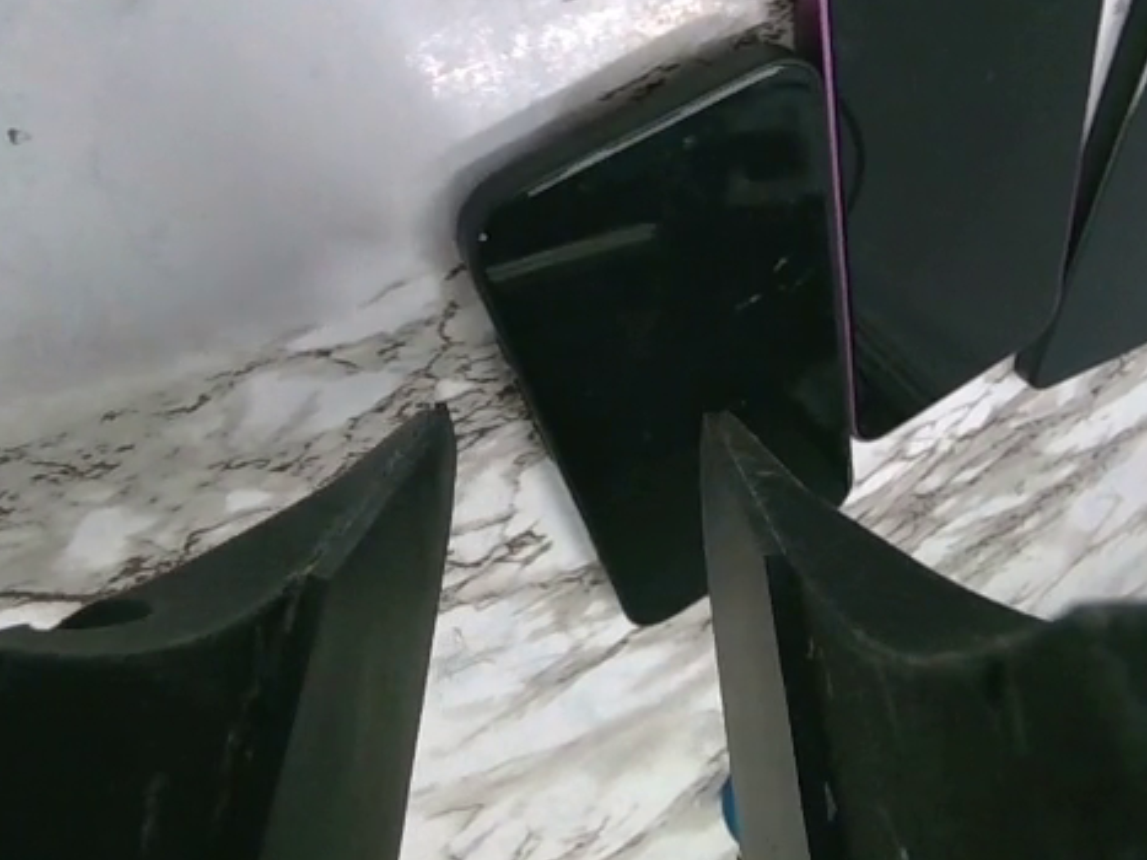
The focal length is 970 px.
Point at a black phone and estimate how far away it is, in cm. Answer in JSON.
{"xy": [652, 261], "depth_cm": 17.6}
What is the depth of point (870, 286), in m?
0.215
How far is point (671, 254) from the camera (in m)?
0.178
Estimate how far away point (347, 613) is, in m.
0.087
